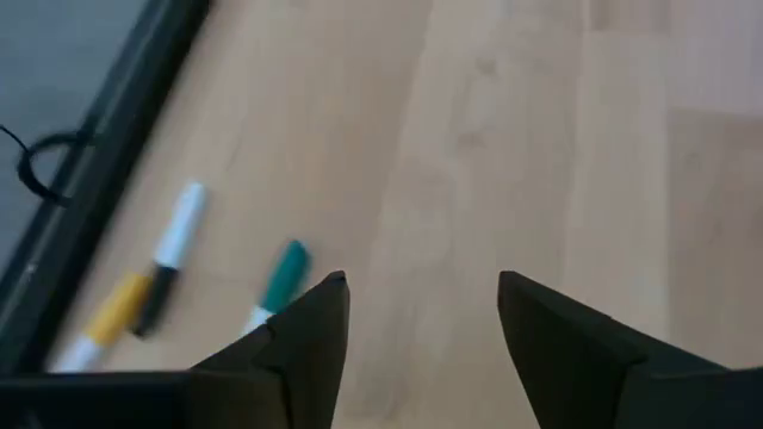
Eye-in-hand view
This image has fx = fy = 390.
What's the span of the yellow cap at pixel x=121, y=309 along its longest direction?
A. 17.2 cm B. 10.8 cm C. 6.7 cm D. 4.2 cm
D.

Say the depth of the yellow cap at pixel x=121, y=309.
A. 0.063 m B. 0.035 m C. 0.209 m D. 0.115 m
C.

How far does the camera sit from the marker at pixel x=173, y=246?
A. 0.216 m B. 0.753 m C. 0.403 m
A.

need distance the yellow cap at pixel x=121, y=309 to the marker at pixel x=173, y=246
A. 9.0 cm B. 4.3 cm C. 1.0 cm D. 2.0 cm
B.

